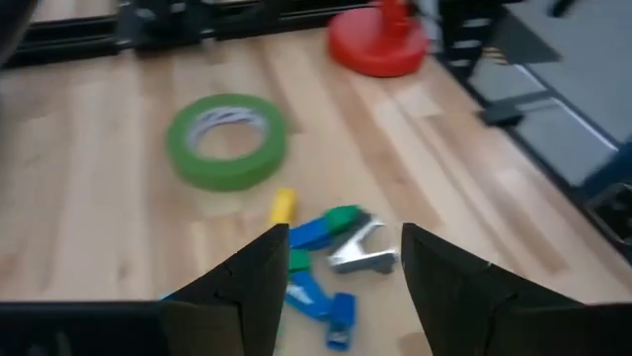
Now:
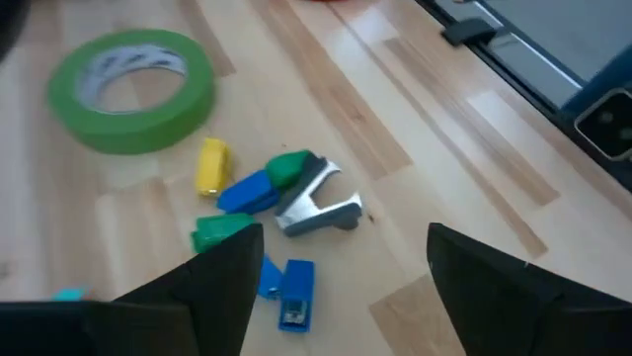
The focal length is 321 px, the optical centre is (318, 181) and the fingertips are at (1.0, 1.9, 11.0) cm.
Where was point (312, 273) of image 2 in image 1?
[354, 304]
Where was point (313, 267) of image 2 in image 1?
[355, 300]
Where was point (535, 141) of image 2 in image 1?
[551, 216]
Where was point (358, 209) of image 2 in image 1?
[396, 258]
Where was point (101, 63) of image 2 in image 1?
[202, 118]
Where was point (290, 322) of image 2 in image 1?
[335, 341]
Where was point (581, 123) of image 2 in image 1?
[597, 207]
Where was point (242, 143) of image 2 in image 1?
[307, 193]
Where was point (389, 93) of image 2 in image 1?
[427, 162]
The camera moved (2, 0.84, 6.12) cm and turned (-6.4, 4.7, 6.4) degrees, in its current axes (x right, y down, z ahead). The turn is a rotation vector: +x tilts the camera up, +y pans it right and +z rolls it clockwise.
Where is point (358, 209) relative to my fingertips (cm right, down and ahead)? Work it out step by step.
Match in image 1: (396, 258)
Lens distortion: small
With the camera's turn undone = (396, 258) rotated by (6.4, -4.7, -6.4) degrees = (373, 213)
Shift in x = 373 - 358 = 15 px
Pixels from centre = 373 - 318 = 55 px
Depth = (focal length × move right - pixels from centre × move ahead) / shift = (321 × 2 - 55 × 6.12) / 15 = (642 - 336.6) / 15 = 305.4 / 15 = 20.4 cm
Right of the camera = (x - centre x) × depth / focal length = (358 - 318) × 20.4 / 321 = 2.5 cm
Down from the camera = (y - centre y) × depth / focal length = (209 - 181) × 20.4 / 321 = 1.8 cm
Offset = (right, down, depth) - fingertips = (2.5, 1.8, 20.4) - (1.0, 1.9, 11.0) = (1.5, -0.1, 9.4) cm
Is that point where the fingertips would close? no
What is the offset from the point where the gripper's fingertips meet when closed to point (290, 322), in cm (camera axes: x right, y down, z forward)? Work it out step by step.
Match in image 1: (335, 341)
Lens distortion: small
With the camera's turn undone = (335, 341) rotated by (6.4, -4.7, -6.4) degrees = (323, 297)
Shift in x = 323 - 290 = 33 px
Pixels from centre = 323 - 318 = 5 px
Depth = (focal length × move right - pixels from centre × move ahead) / shift = (321 × 2 - 5 × 6.12) / 33 = (642 - 30.6) / 33 = 611.4 / 33 = 18.5 cm
Right of the camera = (x - centre x) × depth / focal length = (290 - 318) × 18.5 / 321 = -1.6 cm
Down from the camera = (y - centre y) × depth / focal length = (322 - 181) × 18.5 / 321 = 8.1 cm
Offset = (right, down, depth) - fingertips = (-1.6, 8.1, 18.5) - (1.0, 1.9, 11.0) = (-2.6, 6.2, 7.5) cm
Is that point where the fingertips would close? no
